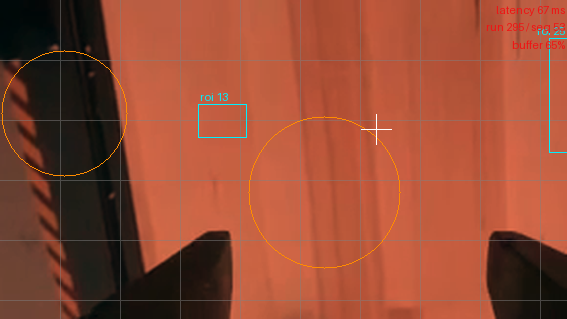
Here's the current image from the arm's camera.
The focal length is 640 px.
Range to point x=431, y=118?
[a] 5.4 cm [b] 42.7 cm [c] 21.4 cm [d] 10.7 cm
[c]

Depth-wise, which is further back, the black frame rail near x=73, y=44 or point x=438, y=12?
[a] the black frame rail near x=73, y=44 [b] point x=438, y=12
[a]

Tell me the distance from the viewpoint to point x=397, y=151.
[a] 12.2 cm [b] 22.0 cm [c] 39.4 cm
[b]

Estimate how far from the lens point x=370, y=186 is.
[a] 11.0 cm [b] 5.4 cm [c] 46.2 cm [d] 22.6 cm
[d]

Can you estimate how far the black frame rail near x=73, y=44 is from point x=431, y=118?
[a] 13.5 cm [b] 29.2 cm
[a]

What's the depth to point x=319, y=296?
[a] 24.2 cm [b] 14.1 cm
[a]

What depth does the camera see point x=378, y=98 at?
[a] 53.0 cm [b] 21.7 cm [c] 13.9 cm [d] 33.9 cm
[b]

